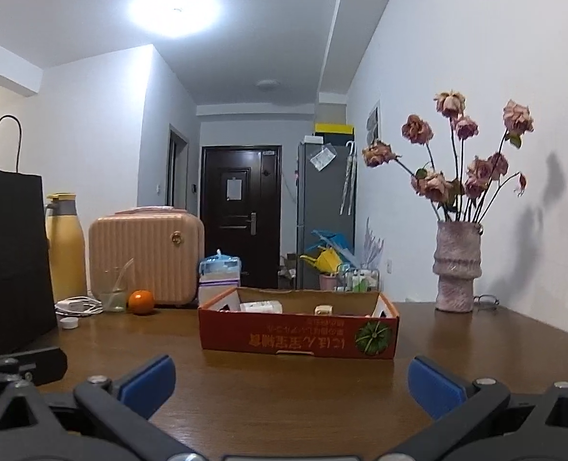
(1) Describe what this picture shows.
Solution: A gripper faces a brown wooden table holding an open red box, a vase of flowers and other household items, with a dark door in the background.
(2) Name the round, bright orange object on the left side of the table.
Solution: An orange fruit
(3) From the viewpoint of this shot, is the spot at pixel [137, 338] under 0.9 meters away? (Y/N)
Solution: Y
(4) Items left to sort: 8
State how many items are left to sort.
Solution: There are 8 items left to sort.
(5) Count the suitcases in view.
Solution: One suitcase
